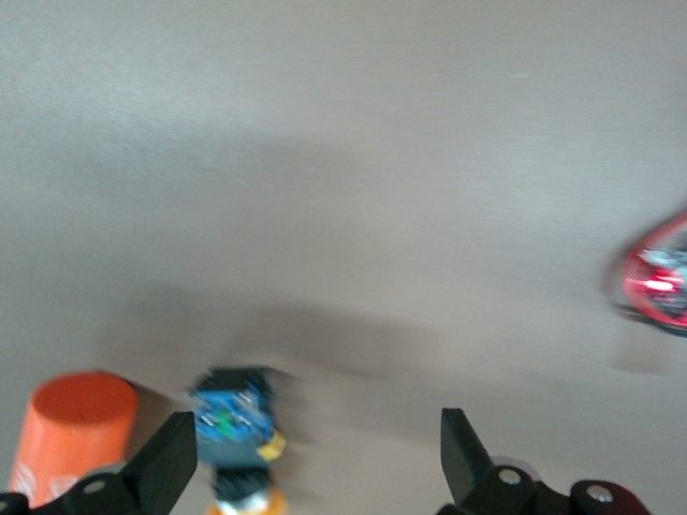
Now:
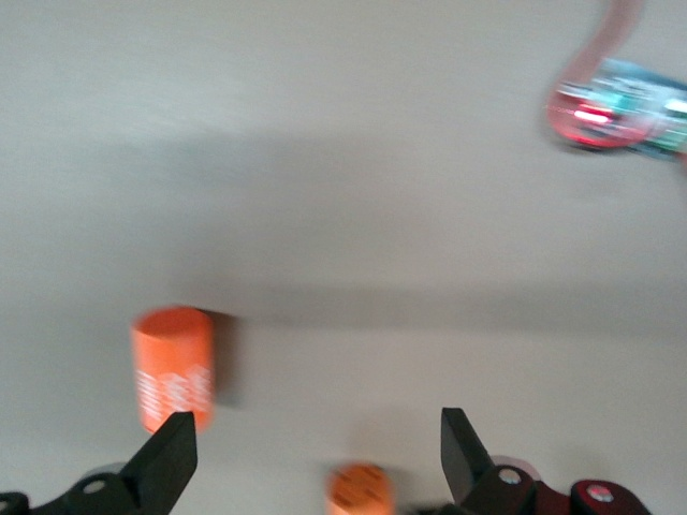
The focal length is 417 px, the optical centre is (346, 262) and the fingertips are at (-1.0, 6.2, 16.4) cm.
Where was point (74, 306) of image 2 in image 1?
out of view
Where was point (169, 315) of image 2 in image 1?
[87, 387]
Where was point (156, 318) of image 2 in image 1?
[71, 388]
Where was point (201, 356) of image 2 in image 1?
[114, 450]
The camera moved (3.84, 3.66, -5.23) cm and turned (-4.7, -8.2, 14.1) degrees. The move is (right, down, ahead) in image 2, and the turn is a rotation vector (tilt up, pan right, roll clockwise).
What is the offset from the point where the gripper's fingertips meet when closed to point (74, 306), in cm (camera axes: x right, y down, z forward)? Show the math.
In image 1: out of view, so can't triangulate
Depth by eye ≈ 31.6 cm
Right of the camera ≈ -20.9 cm
Down from the camera ≈ 3.4 cm
From the fingertips = (right, down, depth) - fingertips = (-20.9, 3.4, 31.6) - (-1.0, 6.2, 16.4) = (-19.9, -2.8, 15.2) cm
Between the fingers? no
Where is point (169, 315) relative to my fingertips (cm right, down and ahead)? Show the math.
In image 1: (87, 387)
Lens distortion: small
Corrected for the turn = (87, 387) rotated by (4.7, 8.2, -14.1) degrees = (198, 390)
Disparity in y = 390 - 315 = 75 px
Pixels from centre = 390 - 262 = 128 px
Depth = (focal length * move down - pixels from centre * move ahead) / disparity = (417 * 3.66 - 128 * (-5.23)) / 75 = (1526.22 - (-669.44)) / 75 = 2195.66 / 75 = 29.3 cm
Right of the camera ≈ -12.6 cm
Down from the camera ≈ 3.8 cm
From the fingertips = (right, down, depth) - fingertips = (-12.6, 3.8, 29.3) - (-1.0, 6.2, 16.4) = (-11.6, -2.4, 12.9) cm
Between the fingers? no
